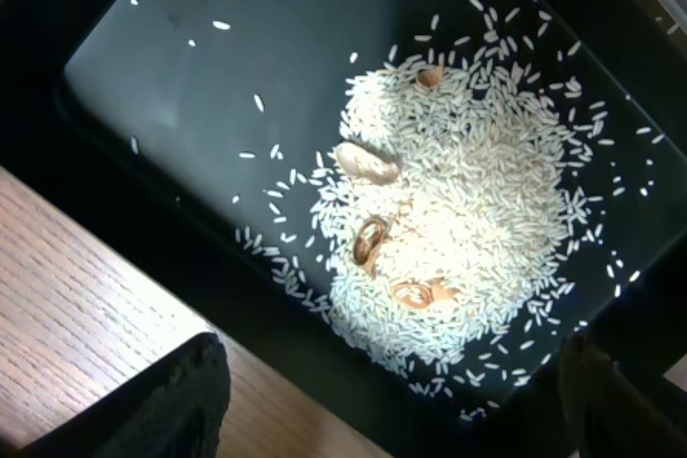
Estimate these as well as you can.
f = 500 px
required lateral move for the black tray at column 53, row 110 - left
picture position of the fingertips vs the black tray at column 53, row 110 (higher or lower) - lower
